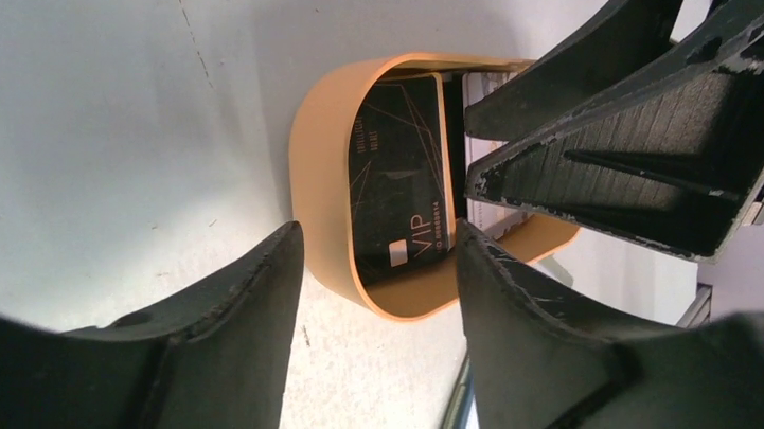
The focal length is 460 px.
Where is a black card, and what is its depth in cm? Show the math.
Pixel: (401, 190)
Edge pixels: (392, 80), (406, 271)
Apparent size = sqrt((406 - 392)**2 + (271 - 80)**2) = 192 px
Real size ~ 8.2 cm
Distance = focal length * real size / apparent size = 460 * 8.2 / 192 = 19.6 cm
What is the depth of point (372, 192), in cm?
18.7
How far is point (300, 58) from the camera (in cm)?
17.9
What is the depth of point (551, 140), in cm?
14.4
